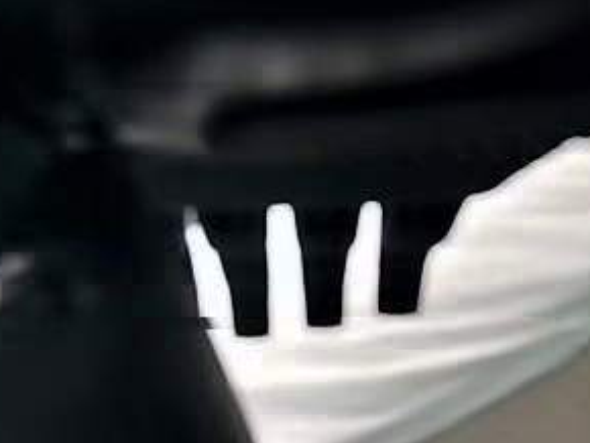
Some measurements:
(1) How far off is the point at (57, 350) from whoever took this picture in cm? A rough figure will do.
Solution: 7 centimeters.
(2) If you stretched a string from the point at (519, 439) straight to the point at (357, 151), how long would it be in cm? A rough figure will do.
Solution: 56 centimeters.
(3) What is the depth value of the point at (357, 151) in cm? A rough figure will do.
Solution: 7 centimeters.
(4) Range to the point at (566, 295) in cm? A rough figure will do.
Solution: 54 centimeters.
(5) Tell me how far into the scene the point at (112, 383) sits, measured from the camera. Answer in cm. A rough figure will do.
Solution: 7 centimeters.
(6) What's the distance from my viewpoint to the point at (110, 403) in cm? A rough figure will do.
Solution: 7 centimeters.
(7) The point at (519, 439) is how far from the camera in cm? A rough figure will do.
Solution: 54 centimeters.
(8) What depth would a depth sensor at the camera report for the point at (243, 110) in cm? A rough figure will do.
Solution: 7 centimeters.
